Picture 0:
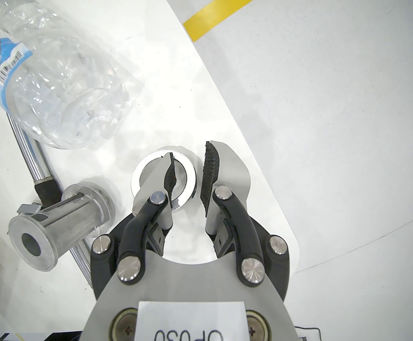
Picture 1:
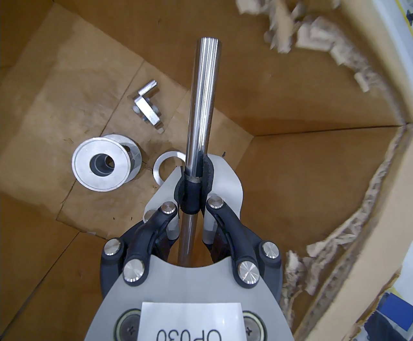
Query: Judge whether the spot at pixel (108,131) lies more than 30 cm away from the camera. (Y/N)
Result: Y
